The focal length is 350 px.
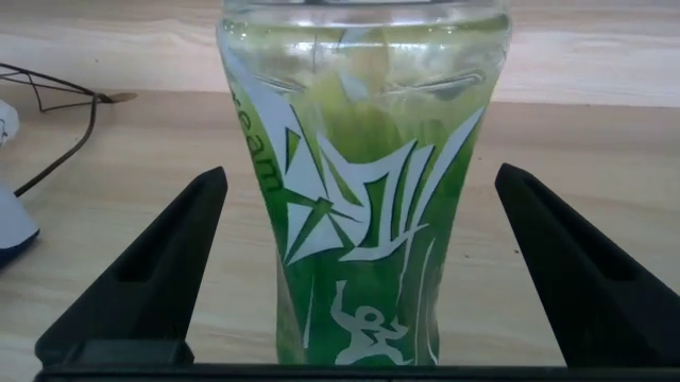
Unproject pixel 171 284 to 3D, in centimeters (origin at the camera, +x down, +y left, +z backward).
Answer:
(2.3, 3.9, -8.1)

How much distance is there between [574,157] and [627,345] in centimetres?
32.4

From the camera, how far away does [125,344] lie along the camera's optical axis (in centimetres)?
6.0

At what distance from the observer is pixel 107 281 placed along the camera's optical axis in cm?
7.4

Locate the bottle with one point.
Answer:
(361, 212)

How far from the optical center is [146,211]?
0.945ft

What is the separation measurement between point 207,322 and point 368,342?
0.432ft

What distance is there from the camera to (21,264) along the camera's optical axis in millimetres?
243

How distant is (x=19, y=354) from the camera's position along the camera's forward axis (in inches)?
7.43

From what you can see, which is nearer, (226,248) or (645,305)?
(645,305)

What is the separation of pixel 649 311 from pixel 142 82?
2.124 feet

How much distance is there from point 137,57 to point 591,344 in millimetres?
636

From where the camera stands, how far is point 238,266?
234mm

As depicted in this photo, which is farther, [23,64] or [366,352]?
[23,64]

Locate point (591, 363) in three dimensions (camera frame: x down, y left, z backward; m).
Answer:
(0.039, -0.056, -0.076)

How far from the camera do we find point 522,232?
106mm

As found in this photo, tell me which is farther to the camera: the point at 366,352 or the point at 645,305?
the point at 366,352

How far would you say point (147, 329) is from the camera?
0.069 m
